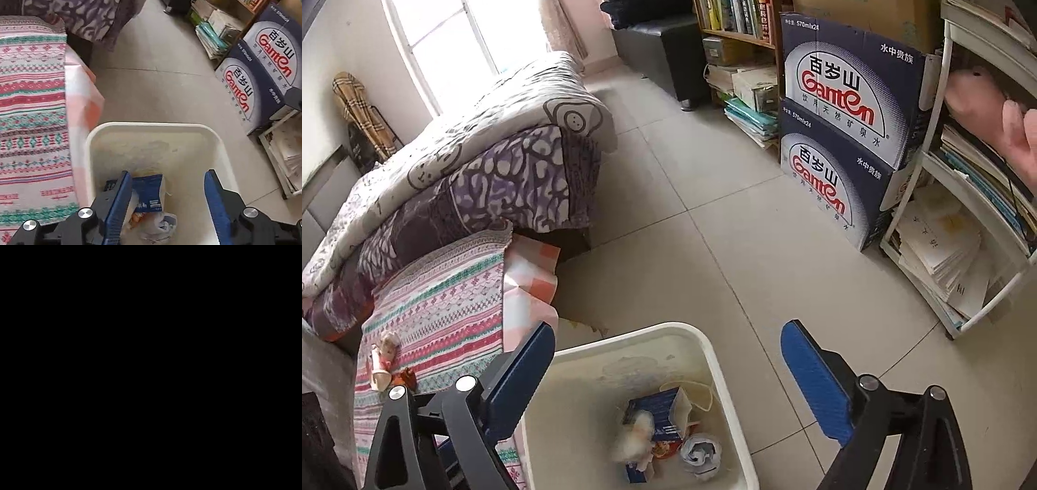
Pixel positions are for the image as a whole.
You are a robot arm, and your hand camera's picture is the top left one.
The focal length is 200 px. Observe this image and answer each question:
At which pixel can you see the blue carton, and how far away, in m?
(148, 193), 0.390 m

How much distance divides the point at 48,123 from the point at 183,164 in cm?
27.3

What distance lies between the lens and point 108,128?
10.48 inches

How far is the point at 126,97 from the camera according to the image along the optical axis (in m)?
0.653

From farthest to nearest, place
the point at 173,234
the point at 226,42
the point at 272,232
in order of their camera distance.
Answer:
the point at 226,42, the point at 173,234, the point at 272,232

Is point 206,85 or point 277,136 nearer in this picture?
point 277,136

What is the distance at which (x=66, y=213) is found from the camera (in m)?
0.187

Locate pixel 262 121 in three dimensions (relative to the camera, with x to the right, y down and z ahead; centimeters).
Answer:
(43.1, -0.6, 67.4)

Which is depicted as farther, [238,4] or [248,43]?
[238,4]

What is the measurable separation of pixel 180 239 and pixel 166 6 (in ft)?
4.178

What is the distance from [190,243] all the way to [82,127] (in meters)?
0.321

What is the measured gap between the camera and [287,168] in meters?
0.618

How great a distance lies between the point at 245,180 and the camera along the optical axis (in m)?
0.625

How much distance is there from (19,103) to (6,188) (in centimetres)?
12.1

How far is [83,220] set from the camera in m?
0.070

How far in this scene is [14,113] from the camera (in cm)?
22.4

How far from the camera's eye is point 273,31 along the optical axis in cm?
58.3

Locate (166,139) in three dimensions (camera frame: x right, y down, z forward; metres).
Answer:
(0.025, 0.028, 0.328)
